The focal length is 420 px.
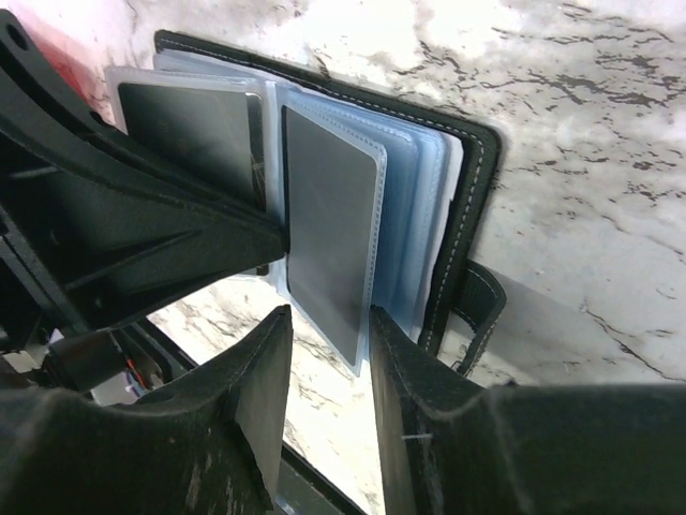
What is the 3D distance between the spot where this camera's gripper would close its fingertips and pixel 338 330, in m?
0.02

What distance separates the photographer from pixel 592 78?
9.2cm

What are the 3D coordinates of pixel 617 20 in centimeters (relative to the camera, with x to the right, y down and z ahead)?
(5.6, -4.9, 8.5)

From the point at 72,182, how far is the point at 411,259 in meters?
0.11

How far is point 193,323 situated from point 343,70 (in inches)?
9.40

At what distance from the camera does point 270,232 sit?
0.17 metres

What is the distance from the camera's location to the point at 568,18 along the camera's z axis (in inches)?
3.56

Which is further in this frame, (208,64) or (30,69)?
(208,64)

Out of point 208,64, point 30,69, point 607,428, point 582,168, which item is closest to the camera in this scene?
point 607,428

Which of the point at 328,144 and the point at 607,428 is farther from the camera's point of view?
the point at 328,144

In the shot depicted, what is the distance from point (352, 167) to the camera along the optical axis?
12.8cm

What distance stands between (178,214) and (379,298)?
7.9 centimetres

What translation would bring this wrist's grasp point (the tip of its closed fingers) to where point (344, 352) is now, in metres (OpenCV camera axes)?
(0.005, 0.017, 0.020)

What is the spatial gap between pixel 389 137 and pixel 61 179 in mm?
104

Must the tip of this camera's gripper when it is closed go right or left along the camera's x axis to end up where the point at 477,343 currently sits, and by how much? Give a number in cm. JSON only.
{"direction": "right", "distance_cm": 4.5}

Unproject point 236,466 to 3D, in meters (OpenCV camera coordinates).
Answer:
(-0.019, 0.036, 0.073)

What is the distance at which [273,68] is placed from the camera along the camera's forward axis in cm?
15.1

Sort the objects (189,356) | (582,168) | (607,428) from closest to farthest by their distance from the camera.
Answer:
(607,428), (582,168), (189,356)

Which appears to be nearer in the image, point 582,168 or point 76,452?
point 76,452

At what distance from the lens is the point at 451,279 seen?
0.14 metres

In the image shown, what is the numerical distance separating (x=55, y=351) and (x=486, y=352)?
43.1cm

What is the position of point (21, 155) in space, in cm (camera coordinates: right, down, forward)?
(-9.8, -3.2, 12.5)

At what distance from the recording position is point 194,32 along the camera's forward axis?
17.5 centimetres

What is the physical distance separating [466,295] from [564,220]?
0.04 m

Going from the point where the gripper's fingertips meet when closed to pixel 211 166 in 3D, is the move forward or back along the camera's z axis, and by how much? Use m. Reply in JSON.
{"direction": "forward", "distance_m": 0.024}

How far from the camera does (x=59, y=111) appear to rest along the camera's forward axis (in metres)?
0.14

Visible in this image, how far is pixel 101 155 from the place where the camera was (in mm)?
136
